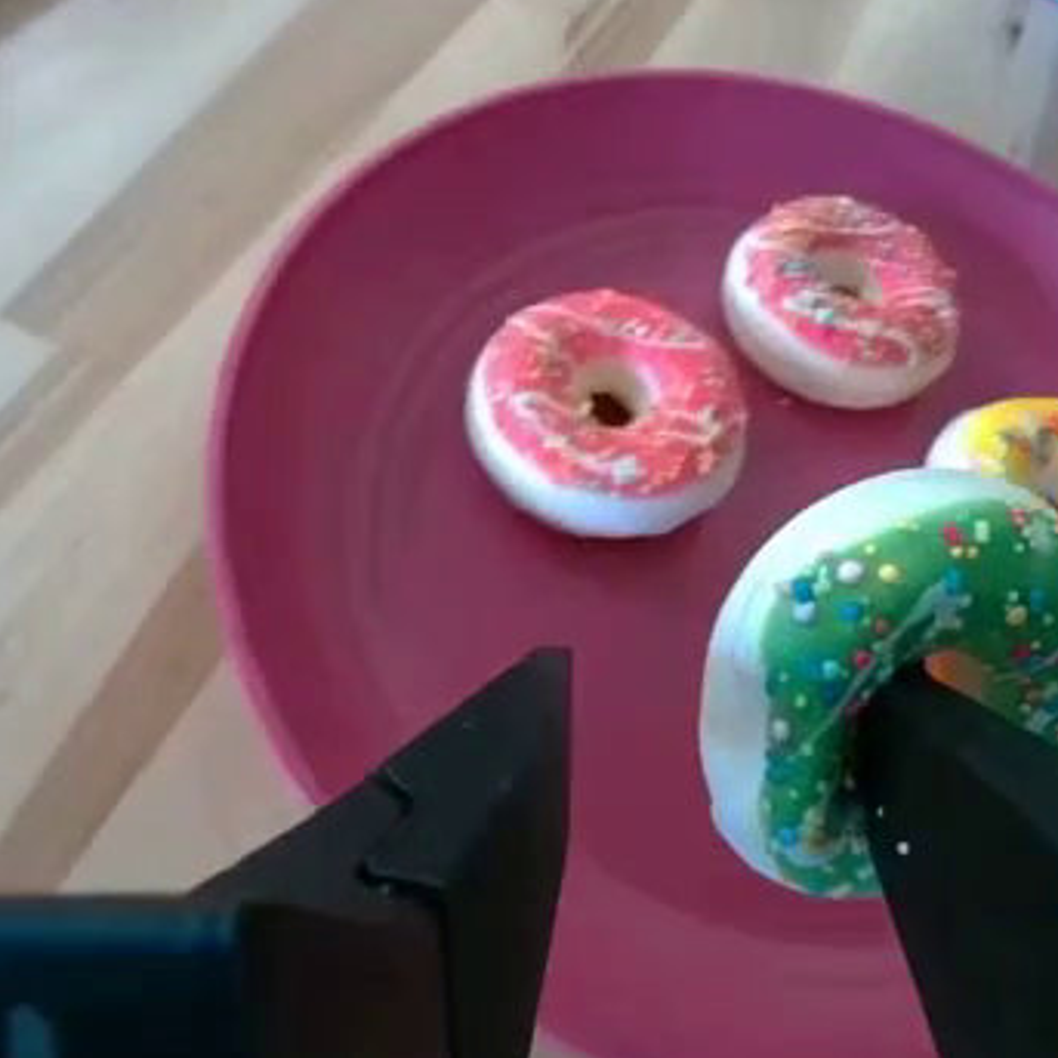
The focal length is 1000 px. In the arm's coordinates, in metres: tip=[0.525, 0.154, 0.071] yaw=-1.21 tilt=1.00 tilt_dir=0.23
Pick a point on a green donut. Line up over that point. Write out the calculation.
Green donut: pixel (822, 655)
Spot straight below the gripper: (736, 705)
Gap right in the image ≈ 0.003 m
Gap up in the image ≈ -0.003 m
Image right, in the arm's axes = (cos(yaw), sin(yaw)) = (cos(-1.21), sin(-1.21)) = (0.353, -0.936)
Image up, in the arm's axes = (-sin(yaw), cos(yaw)) = (0.936, 0.353)
Move = gap right × image right + gap up × image up = 0.003 × (0.353, -0.936) + (-0.003) × (0.936, 0.353) = (-0.002, -0.004) m
Target = tip + move = (0.525, 0.154) + (-0.002, -0.004) = (0.523, 0.150) m
Distance to move = √((-0.002)² + (-0.004)²) = 0.004 m
Lined up before moving (within 0.02 m)? 0.004 < 0.02, so yes
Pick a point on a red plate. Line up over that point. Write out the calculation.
Red plate: pixel (359, 553)
Spot straight below the gripper: (736, 705)
Gap right in the image ≈ -0.048 m
Gap up in the image ≈ 0.045 m
Image right, in the arm's axes = (cos(yaw), sin(yaw)) = (cos(-1.21), sin(-1.21)) = (0.353, -0.936)
Image up, in the arm's axes = (-sin(yaw), cos(yaw)) = (0.936, 0.353)
Move = gap right × image right + gap up × image up = -0.048 × (0.353, -0.936) + 0.045 × (0.936, 0.353) = (0.025, 0.061) m
Target = tip + move = (0.525, 0.154) + (0.025, 0.061) = (0.550, 0.215) m
Distance to move = √(0.025² + 0.061²) = 0.066 m
Lined up before moving (within 0.02 m)? 0.066 ≥ 0.02, so no
